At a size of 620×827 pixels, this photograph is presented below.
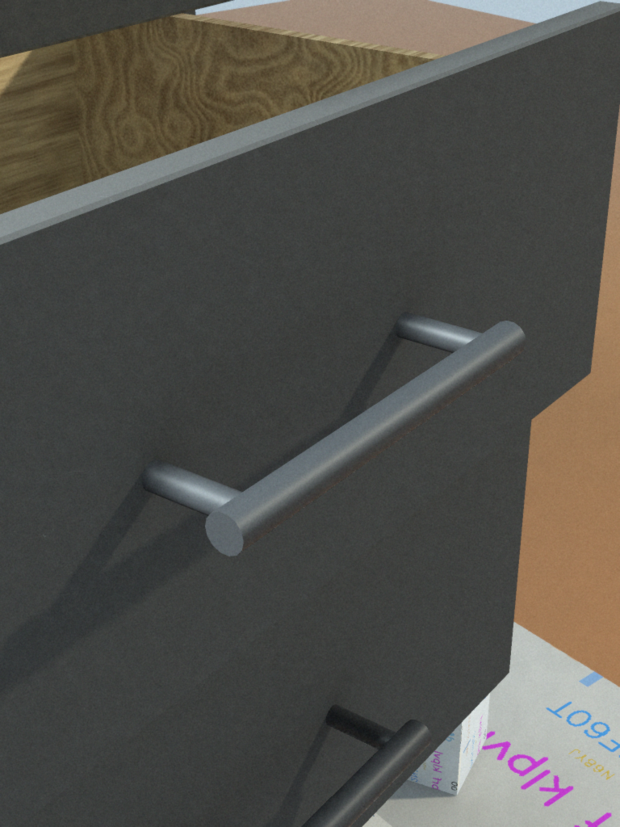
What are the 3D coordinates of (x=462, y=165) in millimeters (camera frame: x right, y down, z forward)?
(45, -74, 407)

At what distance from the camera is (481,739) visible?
828mm

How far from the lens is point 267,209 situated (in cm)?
33.3

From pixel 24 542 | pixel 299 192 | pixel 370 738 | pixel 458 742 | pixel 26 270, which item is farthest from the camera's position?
pixel 458 742

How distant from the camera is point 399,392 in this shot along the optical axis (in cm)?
35.3

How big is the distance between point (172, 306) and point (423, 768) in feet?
1.794

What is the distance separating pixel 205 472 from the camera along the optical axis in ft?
1.124

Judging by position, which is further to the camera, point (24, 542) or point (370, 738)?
point (370, 738)

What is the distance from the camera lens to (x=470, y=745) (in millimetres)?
803

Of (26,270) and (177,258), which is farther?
(177,258)

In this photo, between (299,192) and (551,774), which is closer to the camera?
(299,192)

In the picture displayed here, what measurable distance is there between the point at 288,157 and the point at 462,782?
55.6 cm

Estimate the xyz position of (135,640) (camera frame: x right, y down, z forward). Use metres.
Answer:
(-0.043, 0.056, 0.338)

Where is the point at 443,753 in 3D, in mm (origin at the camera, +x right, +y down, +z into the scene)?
(77, 195, 787)

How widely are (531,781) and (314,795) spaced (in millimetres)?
348

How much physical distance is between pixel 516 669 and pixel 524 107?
0.547m

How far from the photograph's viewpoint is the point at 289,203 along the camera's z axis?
0.340 m

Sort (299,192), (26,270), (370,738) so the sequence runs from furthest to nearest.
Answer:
(370,738) > (299,192) > (26,270)

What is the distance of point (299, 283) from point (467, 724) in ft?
1.603

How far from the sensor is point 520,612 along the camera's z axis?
6.712 feet

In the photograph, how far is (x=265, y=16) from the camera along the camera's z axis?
19.329 ft

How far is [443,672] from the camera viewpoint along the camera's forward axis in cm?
56.1

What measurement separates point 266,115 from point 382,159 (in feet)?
0.704
